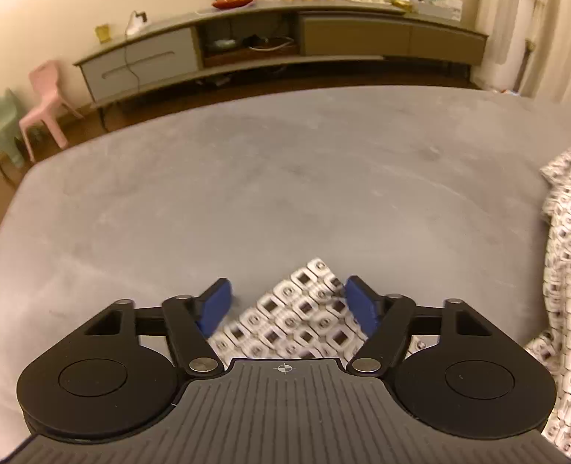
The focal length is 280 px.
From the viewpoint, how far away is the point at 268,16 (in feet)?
3.78

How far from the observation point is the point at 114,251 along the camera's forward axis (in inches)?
7.63

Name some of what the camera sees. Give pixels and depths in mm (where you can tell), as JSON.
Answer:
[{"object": "long low cabinet", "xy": [282, 41], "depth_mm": 1206}, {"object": "pink chair", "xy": [46, 97]}]

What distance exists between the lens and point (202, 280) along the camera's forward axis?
0.17m

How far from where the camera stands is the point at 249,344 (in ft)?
0.44

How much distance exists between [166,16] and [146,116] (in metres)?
0.63

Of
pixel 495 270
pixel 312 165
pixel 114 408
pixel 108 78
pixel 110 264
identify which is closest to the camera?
pixel 114 408

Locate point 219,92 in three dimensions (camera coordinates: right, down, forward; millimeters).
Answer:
(-368, -763, 1351)

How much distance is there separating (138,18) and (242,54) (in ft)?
2.13

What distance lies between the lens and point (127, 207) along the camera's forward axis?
221 mm

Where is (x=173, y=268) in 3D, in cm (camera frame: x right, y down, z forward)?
(-7.8, 2.6, 18.1)

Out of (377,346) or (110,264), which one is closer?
(377,346)

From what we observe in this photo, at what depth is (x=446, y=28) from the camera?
1.07 metres

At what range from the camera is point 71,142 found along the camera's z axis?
124.5cm

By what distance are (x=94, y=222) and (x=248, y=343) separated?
7.55 inches

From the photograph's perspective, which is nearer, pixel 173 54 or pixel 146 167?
pixel 146 167

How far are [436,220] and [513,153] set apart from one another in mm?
190

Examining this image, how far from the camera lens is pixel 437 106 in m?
0.30
